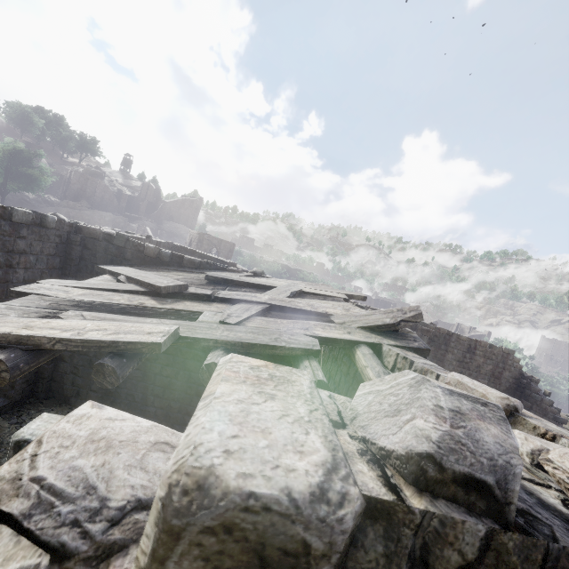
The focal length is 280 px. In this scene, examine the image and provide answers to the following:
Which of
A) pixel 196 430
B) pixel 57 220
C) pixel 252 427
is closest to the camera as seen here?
pixel 196 430

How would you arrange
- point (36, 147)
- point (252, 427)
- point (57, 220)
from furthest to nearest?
point (36, 147), point (57, 220), point (252, 427)

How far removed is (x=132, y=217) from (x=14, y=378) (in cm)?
7589

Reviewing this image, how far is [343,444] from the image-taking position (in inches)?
35.9

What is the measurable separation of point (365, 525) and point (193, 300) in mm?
6198

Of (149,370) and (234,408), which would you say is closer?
(234,408)

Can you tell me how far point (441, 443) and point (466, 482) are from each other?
0.11m

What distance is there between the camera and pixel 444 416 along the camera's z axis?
92cm

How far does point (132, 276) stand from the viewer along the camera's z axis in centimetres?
745

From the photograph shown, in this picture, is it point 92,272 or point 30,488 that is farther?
point 92,272

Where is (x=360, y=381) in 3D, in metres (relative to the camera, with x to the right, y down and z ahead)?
(1.53, 1.96, 5.73)

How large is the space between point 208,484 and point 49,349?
453cm

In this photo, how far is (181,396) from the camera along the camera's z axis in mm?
10609

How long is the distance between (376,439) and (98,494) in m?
0.83

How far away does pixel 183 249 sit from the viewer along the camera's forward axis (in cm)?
1956

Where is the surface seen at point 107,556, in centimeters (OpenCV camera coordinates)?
(-45, 69, 73)

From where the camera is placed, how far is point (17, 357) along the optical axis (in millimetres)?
3689

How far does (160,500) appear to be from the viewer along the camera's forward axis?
1.94ft

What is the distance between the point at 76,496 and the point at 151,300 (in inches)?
233

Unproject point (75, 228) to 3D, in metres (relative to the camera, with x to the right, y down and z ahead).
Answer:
(-7.16, -1.93, 9.73)

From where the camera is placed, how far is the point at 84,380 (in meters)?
10.4

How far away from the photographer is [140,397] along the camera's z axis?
415 inches

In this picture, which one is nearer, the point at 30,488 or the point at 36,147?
the point at 30,488
